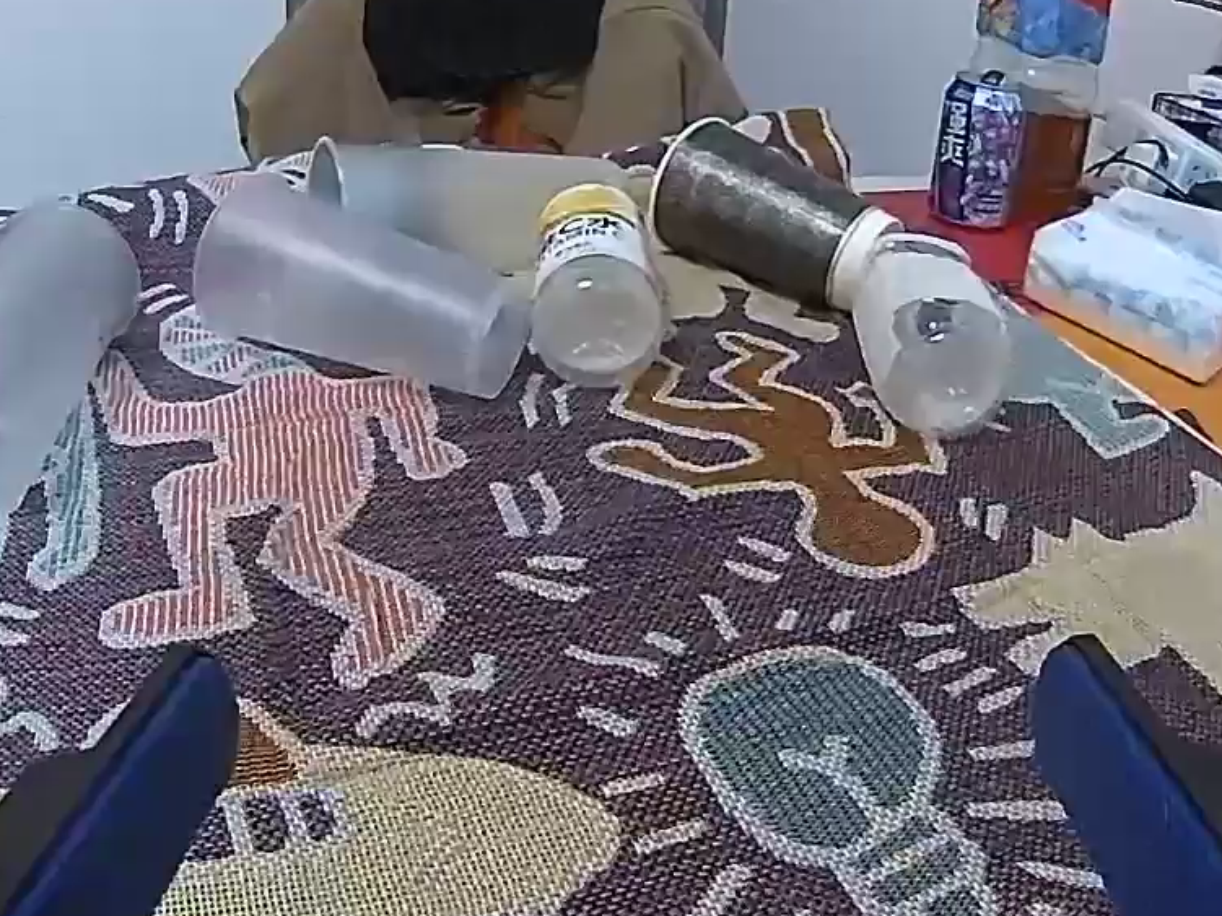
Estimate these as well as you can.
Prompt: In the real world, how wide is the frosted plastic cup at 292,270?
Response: ~0.069 metres

